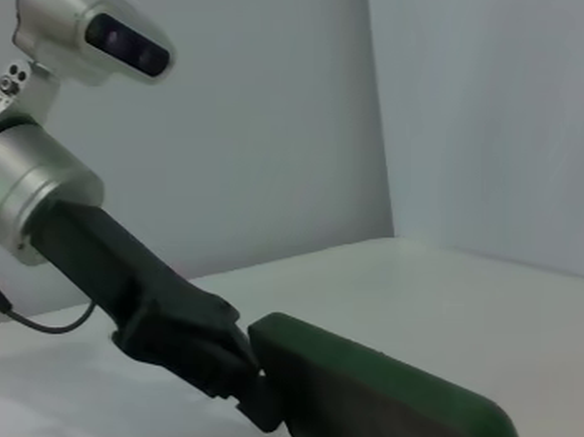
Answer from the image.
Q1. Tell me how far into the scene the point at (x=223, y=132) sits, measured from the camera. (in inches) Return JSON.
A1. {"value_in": 34.0}

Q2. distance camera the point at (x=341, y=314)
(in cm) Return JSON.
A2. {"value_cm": 71.2}

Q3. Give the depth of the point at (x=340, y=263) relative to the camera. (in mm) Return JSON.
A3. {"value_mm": 864}

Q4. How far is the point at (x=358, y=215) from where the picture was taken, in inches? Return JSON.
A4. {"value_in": 37.0}

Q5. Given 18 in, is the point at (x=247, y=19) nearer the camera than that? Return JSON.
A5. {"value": false}

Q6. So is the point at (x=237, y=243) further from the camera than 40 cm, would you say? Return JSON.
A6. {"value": true}

